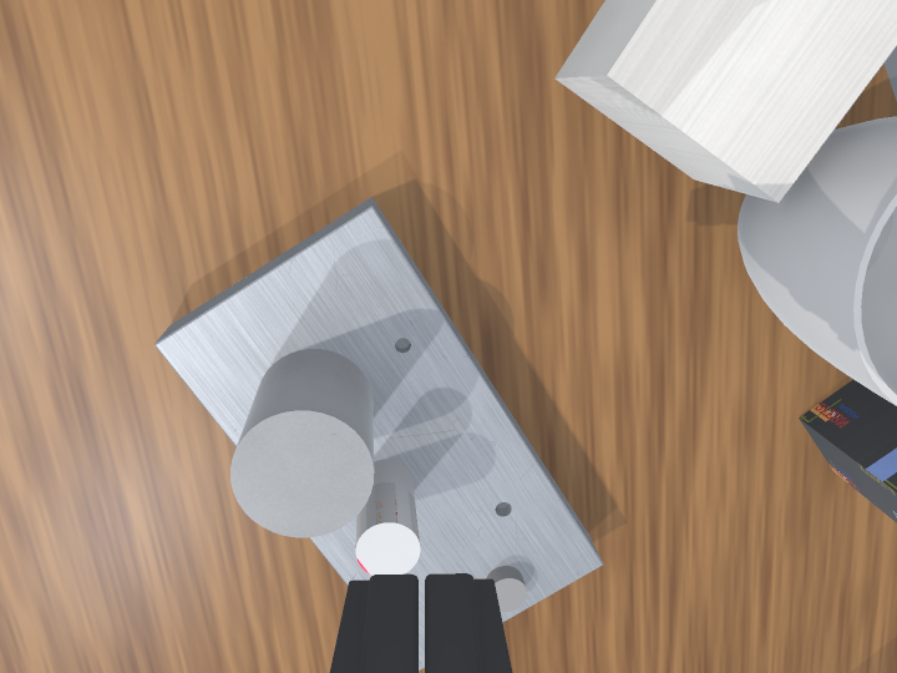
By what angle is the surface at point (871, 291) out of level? 72°.
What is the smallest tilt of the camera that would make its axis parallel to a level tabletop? 71°.
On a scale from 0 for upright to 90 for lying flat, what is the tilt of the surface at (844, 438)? 0°.
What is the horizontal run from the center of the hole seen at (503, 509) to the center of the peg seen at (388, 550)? 0.04 meters.
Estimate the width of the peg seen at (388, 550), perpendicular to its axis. 0.02 meters.
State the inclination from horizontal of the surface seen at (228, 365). 0°.
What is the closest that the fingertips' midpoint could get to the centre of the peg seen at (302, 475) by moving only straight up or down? 0.03 meters.
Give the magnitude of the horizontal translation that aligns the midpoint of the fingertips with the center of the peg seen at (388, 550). 0.05 meters.
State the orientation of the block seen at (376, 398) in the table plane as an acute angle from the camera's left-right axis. 59°.
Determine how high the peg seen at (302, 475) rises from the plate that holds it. 0.05 meters.
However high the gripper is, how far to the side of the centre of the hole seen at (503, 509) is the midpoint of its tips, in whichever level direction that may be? 0.07 meters.
